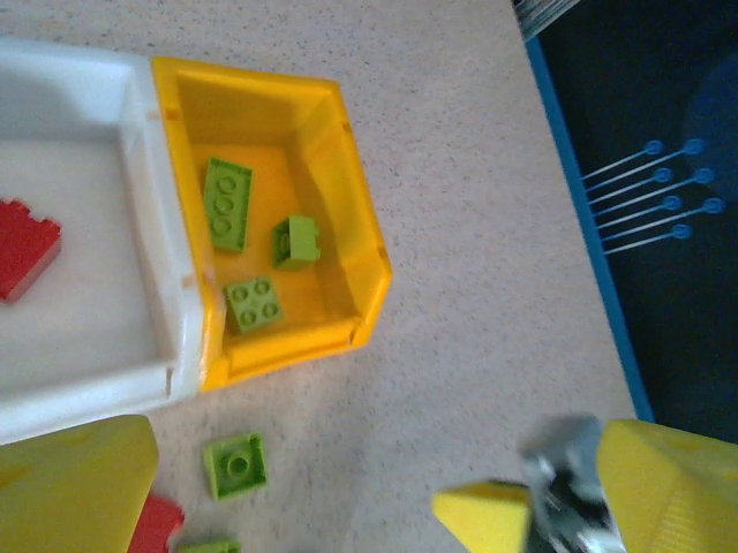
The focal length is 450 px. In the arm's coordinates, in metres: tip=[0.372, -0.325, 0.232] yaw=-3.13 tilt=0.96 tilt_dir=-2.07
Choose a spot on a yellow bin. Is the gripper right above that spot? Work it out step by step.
Yellow bin: at (278, 126)
Spot straight below the gripper: (162, 428)
Offset right in the picture ≈ 0.040 m
Offset up in the picture ≈ 0.208 m
Picture right, in the arm's axes = (cos(yaw), sin(yaw)) = (cos(-3.13), sin(-3.13)) = (-1.000, -0.012)
Picture up, in the arm's axes = (-sin(yaw), cos(yaw)) = (0.012, -1.000)
Move = offset right × picture right + offset up × picture up = 0.040 × (-1.000, -0.012) + 0.208 × (0.012, -1.000) = (-0.038, -0.208) m
Goal = tip + move = (0.372, -0.325) + (-0.038, -0.208) = (0.334, -0.533) m
Distance to move = √((-0.038)² + (-0.208)²) = 0.211 m
Lined up (within 0.02 m)? 0.211 ≥ 0.02, so no
